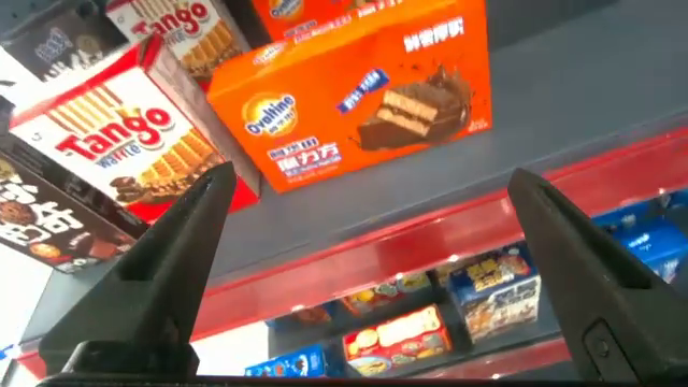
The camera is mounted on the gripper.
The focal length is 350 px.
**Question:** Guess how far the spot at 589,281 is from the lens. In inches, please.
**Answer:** about 3.2 inches

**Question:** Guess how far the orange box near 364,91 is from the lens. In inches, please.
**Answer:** about 8.4 inches

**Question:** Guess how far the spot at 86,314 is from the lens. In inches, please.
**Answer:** about 2.7 inches

